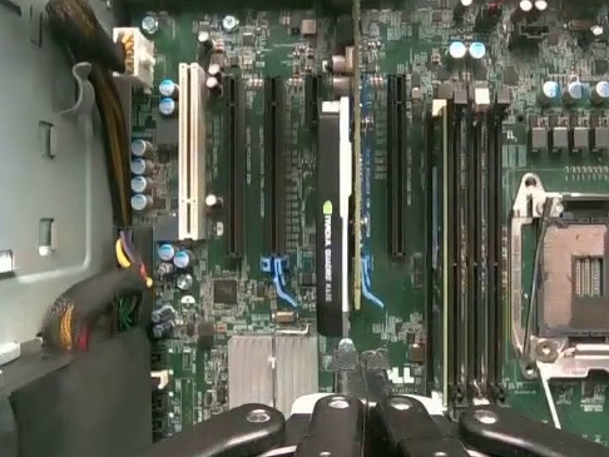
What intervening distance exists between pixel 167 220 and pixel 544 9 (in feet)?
0.698

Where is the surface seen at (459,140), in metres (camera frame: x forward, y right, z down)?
(0.239, 0.076, -0.043)

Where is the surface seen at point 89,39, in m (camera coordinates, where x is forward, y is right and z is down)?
(0.191, -0.082, -0.073)

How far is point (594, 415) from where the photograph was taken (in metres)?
0.240

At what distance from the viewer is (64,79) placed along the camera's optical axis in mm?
210

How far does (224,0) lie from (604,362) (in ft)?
0.855

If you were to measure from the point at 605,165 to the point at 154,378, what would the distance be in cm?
25.0

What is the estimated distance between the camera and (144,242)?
245 mm

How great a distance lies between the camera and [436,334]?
9.57 inches

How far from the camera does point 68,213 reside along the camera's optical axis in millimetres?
214

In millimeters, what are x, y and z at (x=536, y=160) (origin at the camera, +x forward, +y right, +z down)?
(240, 116, -34)

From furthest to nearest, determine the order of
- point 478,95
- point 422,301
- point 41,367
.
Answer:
point 422,301 > point 478,95 > point 41,367

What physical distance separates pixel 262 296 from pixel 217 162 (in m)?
0.071

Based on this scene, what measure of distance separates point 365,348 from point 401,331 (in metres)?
0.020

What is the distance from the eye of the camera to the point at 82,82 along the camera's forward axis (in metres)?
0.209

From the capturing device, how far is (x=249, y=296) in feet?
0.826

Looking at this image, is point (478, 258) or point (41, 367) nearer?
point (41, 367)

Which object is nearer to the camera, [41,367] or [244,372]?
[41,367]

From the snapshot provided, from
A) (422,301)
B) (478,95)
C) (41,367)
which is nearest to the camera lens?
(41,367)

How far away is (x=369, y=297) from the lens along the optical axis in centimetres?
24.1

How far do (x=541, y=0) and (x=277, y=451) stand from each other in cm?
23.8

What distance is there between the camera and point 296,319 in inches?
9.83
